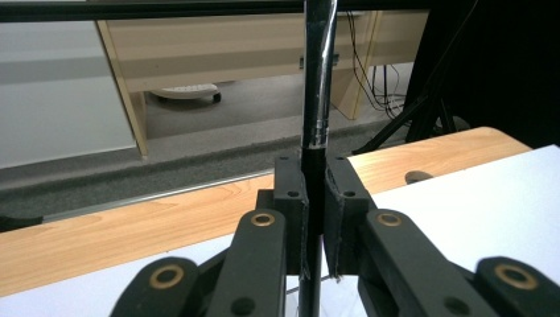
> Which one is closer up, the point at <144, 147> or the point at <506, 234>?
The point at <506, 234>.
> What's the distance to the point at <506, 78> from the camera position? Measure in centimetres.
112.2 centimetres.
> Quick one: the point at <460, 139> or the point at <130, 37>, which is farther out from the camera?
The point at <130, 37>.
> Tell me by how much the point at <156, 181> is farther from the camera than the point at <225, 241>. Measure in centimetres.
95.1 centimetres.
